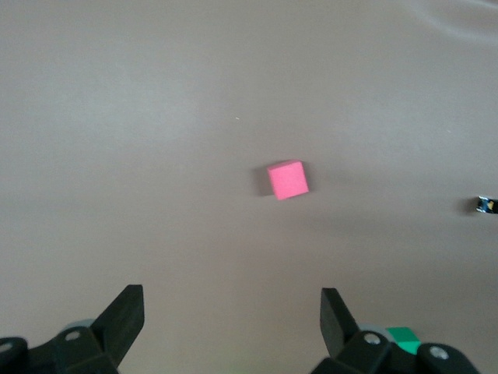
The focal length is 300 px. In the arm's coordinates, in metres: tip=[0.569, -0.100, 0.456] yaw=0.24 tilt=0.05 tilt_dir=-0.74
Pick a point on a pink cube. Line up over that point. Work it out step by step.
Pink cube: at (288, 178)
Where the gripper would land: (240, 192)
Gap right in the picture ≈ 0.090 m
Gap up in the picture ≈ 0.031 m
Picture right, in the arm's axes = (cos(yaw), sin(yaw)) = (cos(0.24), sin(0.24)) = (0.971, 0.238)
Picture up, in the arm's axes = (-sin(yaw), cos(yaw)) = (-0.238, 0.971)
Move = gap right × picture right + gap up × picture up = 0.090 × (0.971, 0.238) + 0.031 × (-0.238, 0.971) = (0.080, 0.052) m
Goal = tip + move = (0.569, -0.100) + (0.080, 0.052) = (0.649, -0.048) m
Distance to move = √(0.080² + 0.052²) = 0.095 m
Already lined up (within 0.02 m)? 0.095 ≥ 0.02, so no
